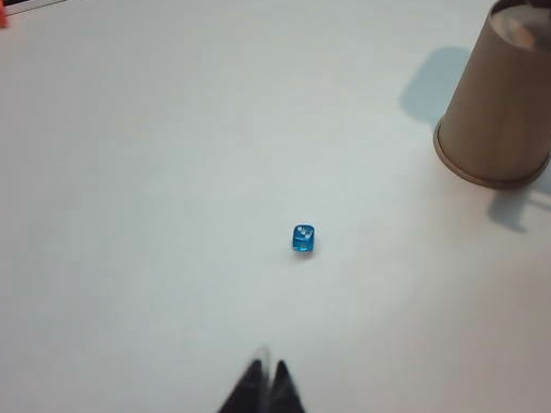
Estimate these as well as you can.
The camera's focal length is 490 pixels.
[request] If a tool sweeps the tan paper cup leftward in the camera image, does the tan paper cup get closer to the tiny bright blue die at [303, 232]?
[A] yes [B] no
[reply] [A] yes
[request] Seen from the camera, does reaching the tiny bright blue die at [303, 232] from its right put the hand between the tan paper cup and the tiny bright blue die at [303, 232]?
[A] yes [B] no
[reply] [A] yes
